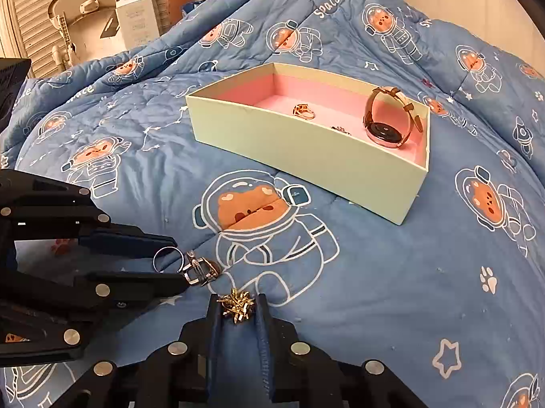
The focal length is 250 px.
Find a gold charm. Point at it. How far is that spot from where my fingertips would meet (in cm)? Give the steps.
Where the fingertips would meet: at (238, 305), depth ~ 12.9 cm
Gold charm: at (238, 305), depth ~ 11.7 cm
Forward = object depth - fingertip depth = 11.7 - 12.9 = -1.2 cm
Right of the fingertips ~ 0.0 cm
Down from the fingertips ~ -0.4 cm
Straight-line distance = sqrt(forward**2 + right**2 + down**2) = sqrt((-1.2)**2 + 0.0**2 + (-0.4)**2) = 1.3 cm
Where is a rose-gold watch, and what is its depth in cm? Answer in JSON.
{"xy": [387, 135], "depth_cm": 19.9}
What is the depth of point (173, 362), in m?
0.070
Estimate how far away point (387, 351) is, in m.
0.091
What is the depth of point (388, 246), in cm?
13.0
